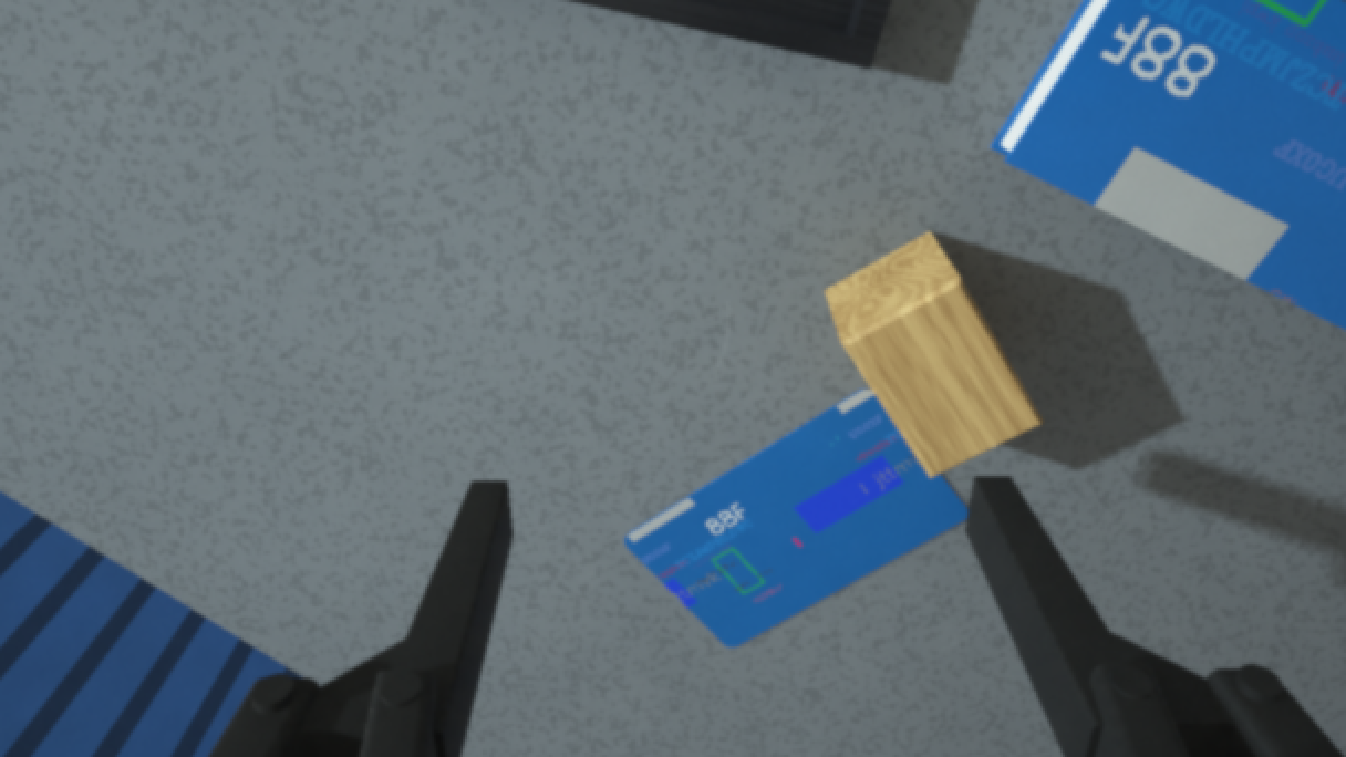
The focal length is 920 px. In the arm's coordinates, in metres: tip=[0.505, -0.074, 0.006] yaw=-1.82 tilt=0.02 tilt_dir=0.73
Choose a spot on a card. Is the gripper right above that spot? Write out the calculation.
Card: pixel (798, 521)
Where the gripper would land: (722, 278)
Offset right in the picture ~ 0.022 m
Offset up in the picture ~ -0.076 m
Picture right, in the arm's axes = (cos(yaw), sin(yaw)) = (cos(-1.82), sin(-1.82)) = (-0.247, -0.969)
Picture up, in the arm's axes = (-sin(yaw), cos(yaw)) = (0.969, -0.247)
Move = offset right * picture right + offset up * picture up = 0.022 * (-0.247, -0.969) + (-0.076) * (0.969, -0.247) = (-0.079, -0.003) m
Target = tip + move = (0.505, -0.074) + (-0.079, -0.003) = (0.426, -0.077) m
Distance to move = sqrt((-0.079)**2 + (-0.003)**2) = 0.079 m
Lined up (within 0.02 m)? 0.079 >= 0.02, so no
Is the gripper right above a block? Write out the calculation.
Block: pixel (930, 357)
Where the gripper would land: (722, 278)
Offset right in the picture ~ 0.047 m
Offset up in the picture ~ -0.007 m
Picture right, in the arm's axes = (cos(yaw), sin(yaw)) = (cos(-1.82), sin(-1.82)) = (-0.247, -0.969)
Picture up, in the arm's axes = (-sin(yaw), cos(yaw)) = (0.969, -0.247)
Move = offset right * picture right + offset up * picture up = 0.047 * (-0.247, -0.969) + (-0.007) * (0.969, -0.247) = (-0.018, -0.044) m
Target = tip + move = (0.505, -0.074) + (-0.018, -0.044) = (0.487, -0.118) m
Distance to move = sqrt((-0.018)**2 + (-0.044)**2) = 0.048 m
Lined up (within 0.02 m)? 0.048 >= 0.02, so no
